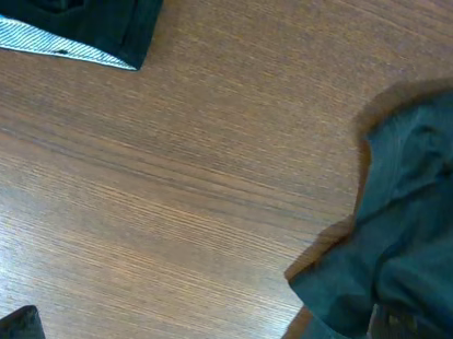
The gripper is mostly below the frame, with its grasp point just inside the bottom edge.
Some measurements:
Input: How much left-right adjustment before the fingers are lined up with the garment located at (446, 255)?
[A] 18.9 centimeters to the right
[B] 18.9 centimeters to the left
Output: [A]
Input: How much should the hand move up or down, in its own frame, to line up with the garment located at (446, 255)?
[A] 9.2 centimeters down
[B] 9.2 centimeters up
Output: [A]
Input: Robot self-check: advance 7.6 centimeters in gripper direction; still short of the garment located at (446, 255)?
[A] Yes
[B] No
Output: [A]
